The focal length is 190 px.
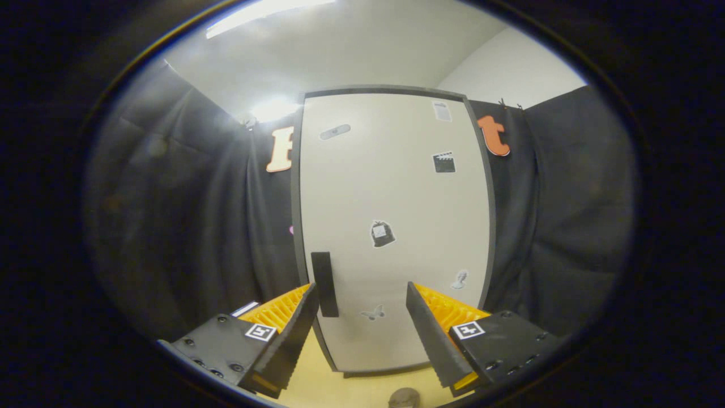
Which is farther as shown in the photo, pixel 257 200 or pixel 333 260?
pixel 257 200

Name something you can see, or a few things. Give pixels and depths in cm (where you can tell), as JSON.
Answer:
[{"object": "shoe cabinet", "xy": [393, 187], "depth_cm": 27.7}, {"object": "light yellowish floor", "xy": [323, 385]}, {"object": "bright lamp strip", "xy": [266, 11]}, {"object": "dark vertical handle", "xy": [324, 283], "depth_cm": 26.0}]

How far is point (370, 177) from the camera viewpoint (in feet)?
0.903

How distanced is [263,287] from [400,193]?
1.027 meters

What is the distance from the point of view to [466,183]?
0.934 feet

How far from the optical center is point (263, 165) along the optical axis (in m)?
0.904

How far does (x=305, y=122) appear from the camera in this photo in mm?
270

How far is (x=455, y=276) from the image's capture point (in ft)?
0.922

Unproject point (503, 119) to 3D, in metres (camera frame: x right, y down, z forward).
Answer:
(0.735, -0.571, 0.683)

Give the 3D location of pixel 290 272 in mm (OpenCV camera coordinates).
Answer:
(-405, 368, 863)

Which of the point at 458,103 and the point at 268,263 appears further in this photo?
the point at 268,263

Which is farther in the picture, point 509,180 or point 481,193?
point 509,180

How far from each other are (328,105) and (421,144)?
181 mm

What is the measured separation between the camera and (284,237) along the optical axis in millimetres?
875

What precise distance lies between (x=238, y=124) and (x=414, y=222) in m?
1.181

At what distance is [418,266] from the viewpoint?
0.910 ft

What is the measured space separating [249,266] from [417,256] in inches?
38.83

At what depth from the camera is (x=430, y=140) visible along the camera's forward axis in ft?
0.928
